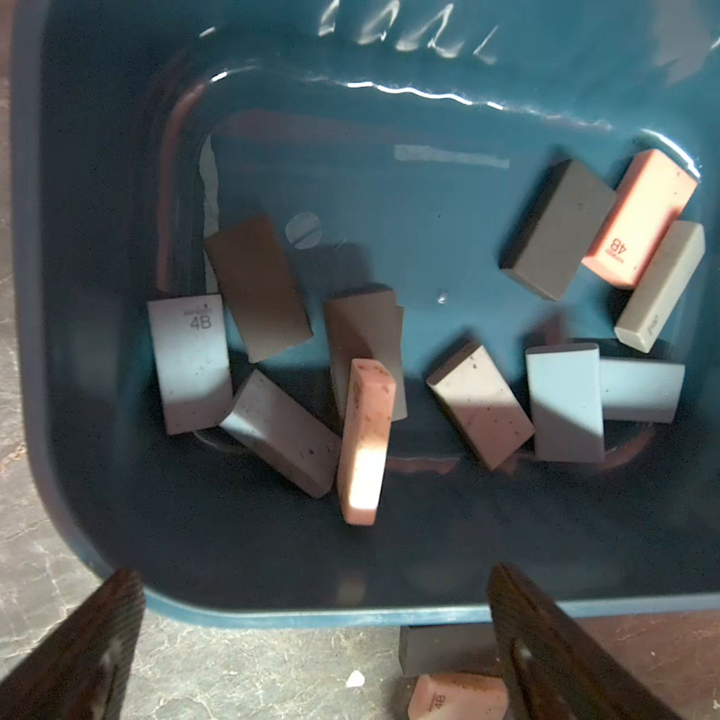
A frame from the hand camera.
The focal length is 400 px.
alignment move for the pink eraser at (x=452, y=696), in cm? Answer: Right: 6.5 cm, down: 13.2 cm.
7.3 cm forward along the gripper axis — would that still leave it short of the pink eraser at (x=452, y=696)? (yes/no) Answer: No.
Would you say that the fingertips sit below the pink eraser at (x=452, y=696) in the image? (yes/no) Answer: No.
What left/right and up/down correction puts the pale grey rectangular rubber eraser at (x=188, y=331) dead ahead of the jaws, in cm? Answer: Left: 4.3 cm, up: 3.3 cm.
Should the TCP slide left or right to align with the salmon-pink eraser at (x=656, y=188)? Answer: Right.
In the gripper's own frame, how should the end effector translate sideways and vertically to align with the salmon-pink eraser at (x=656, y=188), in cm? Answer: Right: 13.3 cm, up: 7.2 cm.
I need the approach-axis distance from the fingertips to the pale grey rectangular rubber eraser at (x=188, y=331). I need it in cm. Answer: 6.5 cm.
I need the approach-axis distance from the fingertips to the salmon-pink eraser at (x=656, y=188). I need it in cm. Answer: 10.5 cm.
